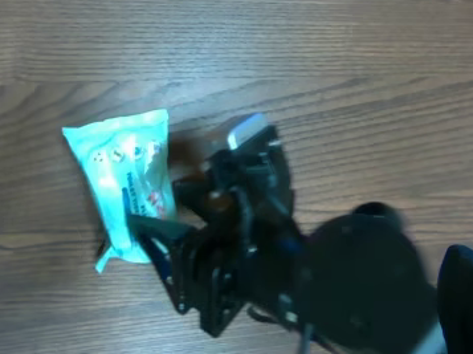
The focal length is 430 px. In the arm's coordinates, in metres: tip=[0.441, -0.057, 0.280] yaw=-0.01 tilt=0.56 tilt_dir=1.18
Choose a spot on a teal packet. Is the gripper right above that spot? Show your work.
Teal packet: pixel (119, 146)
Spot straight below the gripper: (131, 175)
Gap right in the image ≈ -0.009 m
Gap up in the image ≈ 0.024 m
Image right, in the arm's axes = (cos(yaw), sin(yaw)) = (cos(-0.01), sin(-0.01)) = (1.000, -0.010)
Image up, in the arm's axes = (-sin(yaw), cos(yaw)) = (0.010, 1.000)
Move = gap right · image right + gap up · image up = -0.009 · (1.000, -0.010) + 0.024 · (0.010, 1.000) = (-0.009, 0.024) m
Goal = tip + move = (0.441, -0.057) + (-0.009, 0.024) = (0.432, -0.033) m
Distance to move = √((-0.009)² + 0.024²) = 0.026 m
Lined up (within 0.02 m)? 0.026 ≥ 0.02, so no
